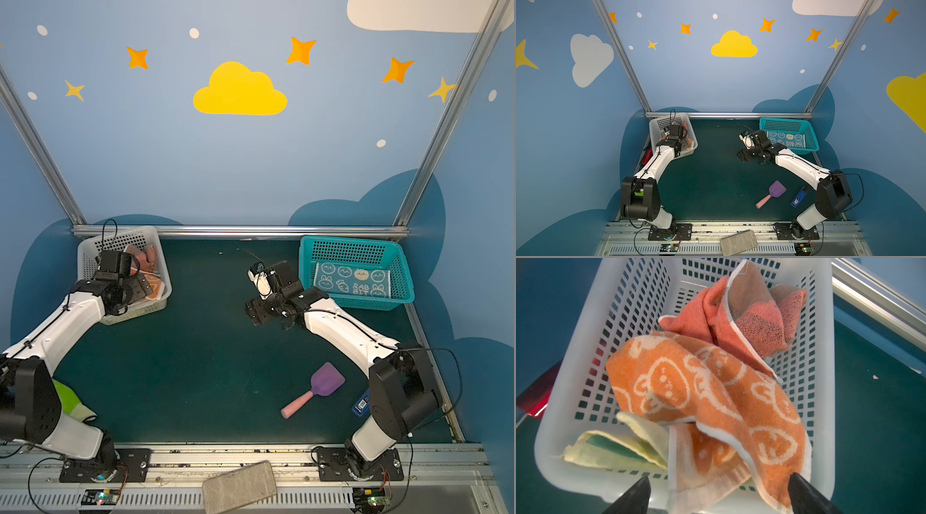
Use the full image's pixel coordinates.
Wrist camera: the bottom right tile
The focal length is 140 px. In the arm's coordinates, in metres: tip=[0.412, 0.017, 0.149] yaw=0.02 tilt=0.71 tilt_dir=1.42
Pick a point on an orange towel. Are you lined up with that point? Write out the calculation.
Orange towel: pixel (715, 391)
Spot straight below the gripper: (711, 463)
Offset right in the image ≈ 0.001 m
Offset up in the image ≈ 0.059 m
Image right, in the arm's axes = (cos(yaw), sin(yaw)) = (cos(0.02), sin(0.02)) = (1.000, 0.020)
Image up, in the arm's axes = (-sin(yaw), cos(yaw)) = (-0.020, 1.000)
Move = offset right × image right + offset up × image up = 0.001 × (1.000, 0.020) + 0.059 × (-0.020, 1.000) = (0.000, 0.059) m
Target = tip + move = (0.412, 0.017) + (0.000, 0.059) = (0.412, 0.076) m
Length of the move = √(0.000² + 0.059²) = 0.059 m
Lined up (within 0.02 m)? 0.059 ≥ 0.02, so no
